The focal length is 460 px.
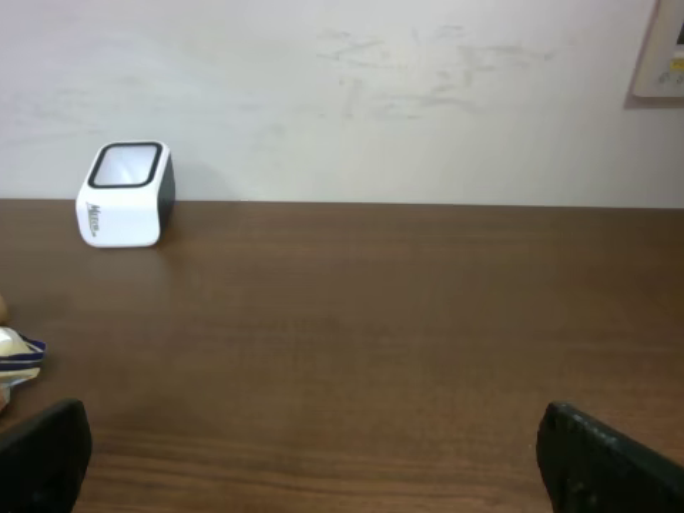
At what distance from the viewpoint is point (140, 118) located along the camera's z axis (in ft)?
1.89

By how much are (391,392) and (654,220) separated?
0.47 m

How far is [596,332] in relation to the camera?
404mm

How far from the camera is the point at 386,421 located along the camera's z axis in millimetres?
314

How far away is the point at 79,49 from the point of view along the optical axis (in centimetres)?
53.5

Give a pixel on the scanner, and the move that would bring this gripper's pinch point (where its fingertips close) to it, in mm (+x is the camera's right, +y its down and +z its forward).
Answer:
(127,193), offset (-229, -104, 397)

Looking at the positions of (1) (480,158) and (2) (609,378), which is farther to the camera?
(1) (480,158)

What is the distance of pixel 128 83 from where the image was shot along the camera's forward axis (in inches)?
21.85

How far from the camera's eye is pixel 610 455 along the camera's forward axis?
0.247 feet

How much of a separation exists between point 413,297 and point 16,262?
1.388 ft

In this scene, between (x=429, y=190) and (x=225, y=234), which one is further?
(x=429, y=190)

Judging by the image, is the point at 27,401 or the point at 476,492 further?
the point at 27,401

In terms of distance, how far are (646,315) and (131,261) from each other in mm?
503

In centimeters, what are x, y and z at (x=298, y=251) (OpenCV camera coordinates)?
(-4.9, -0.5, 51.3)

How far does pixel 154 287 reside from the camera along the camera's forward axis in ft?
1.46

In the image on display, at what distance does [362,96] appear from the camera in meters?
0.56

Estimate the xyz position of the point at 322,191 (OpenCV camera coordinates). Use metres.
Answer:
(-0.027, -0.088, 0.627)

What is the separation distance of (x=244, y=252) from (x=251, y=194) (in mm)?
145
